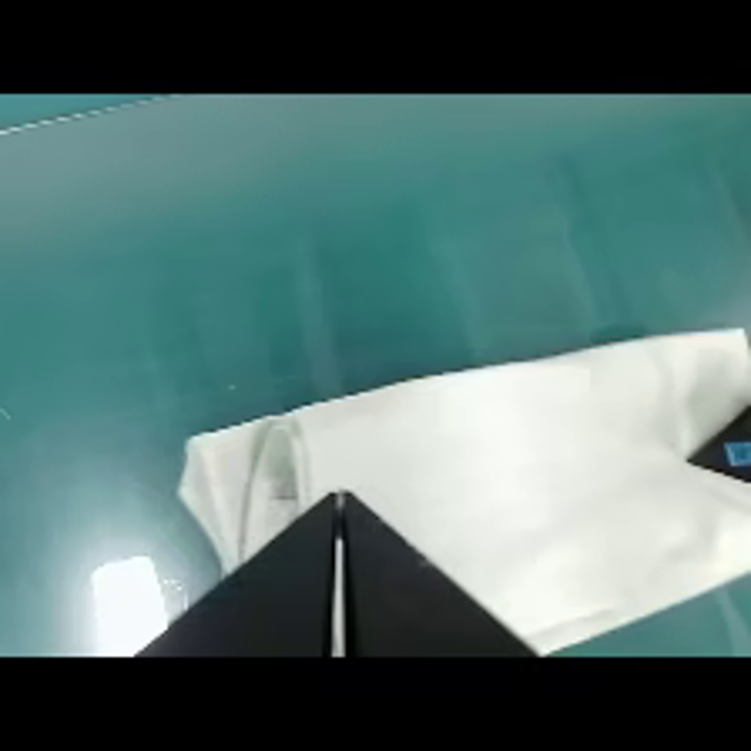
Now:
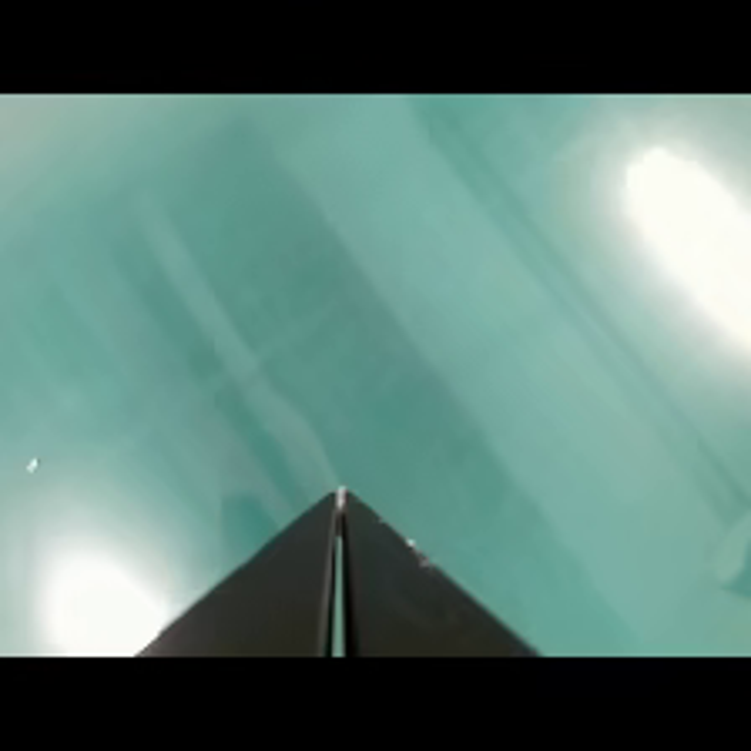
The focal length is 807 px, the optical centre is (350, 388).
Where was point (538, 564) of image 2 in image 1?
out of view
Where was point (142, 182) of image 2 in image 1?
[487, 250]
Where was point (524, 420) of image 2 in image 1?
out of view
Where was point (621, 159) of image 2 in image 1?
out of view
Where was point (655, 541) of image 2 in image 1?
out of view
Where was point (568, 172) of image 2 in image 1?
out of view
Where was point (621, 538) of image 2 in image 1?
out of view
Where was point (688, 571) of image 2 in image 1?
out of view
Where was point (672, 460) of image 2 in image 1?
out of view
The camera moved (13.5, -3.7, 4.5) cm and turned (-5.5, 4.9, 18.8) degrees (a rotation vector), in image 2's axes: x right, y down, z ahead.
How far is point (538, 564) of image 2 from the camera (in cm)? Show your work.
Match in image 1: out of view, so can't triangulate
Depth by eye ≈ 48.0 cm
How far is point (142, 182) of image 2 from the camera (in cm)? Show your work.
Match in image 1: (487, 250)
Lens distortion: small
With the camera's turn undone = (487, 250) rotated by (5.5, -4.9, -18.8) degrees = (355, 145)
Parallax in x = 355 − 142 = 213 px
Pixels from centre = 355 − 350 = 5 px
Depth = (focal length × move right − pixels from centre × move ahead) ÷ parallax = (807 × 13.5 − 5 × 4.5) ÷ 213 = (10894.5 − 22.5) ÷ 213 = 10872 ÷ 213 = 51.0 cm
